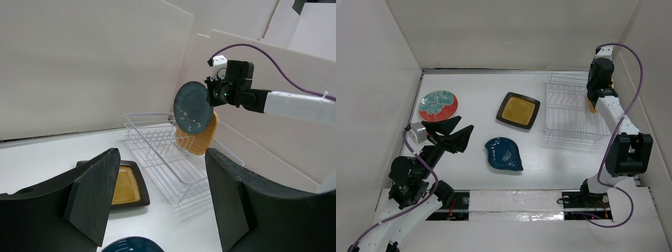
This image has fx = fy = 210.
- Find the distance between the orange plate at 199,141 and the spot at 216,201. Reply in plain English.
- Between the orange plate at 199,141 and the spot at 216,201, the distance is 72.9 cm.
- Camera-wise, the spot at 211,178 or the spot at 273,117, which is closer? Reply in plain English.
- Between the spot at 211,178 and the spot at 273,117, the one that comes first in depth is the spot at 211,178.
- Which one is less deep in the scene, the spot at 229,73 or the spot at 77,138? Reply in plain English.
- Of the spot at 229,73 and the spot at 77,138, the camera is closer to the spot at 229,73.
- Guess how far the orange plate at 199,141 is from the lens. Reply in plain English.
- The camera depth at the orange plate at 199,141 is 84.0 cm.
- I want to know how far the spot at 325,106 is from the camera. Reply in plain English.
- The depth of the spot at 325,106 is 42.5 cm.
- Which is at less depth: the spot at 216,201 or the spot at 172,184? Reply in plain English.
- Of the spot at 216,201 and the spot at 172,184, the shallower in depth is the spot at 216,201.
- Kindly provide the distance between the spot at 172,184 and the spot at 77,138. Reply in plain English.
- The spot at 172,184 and the spot at 77,138 sit about 39.1 cm from each other.
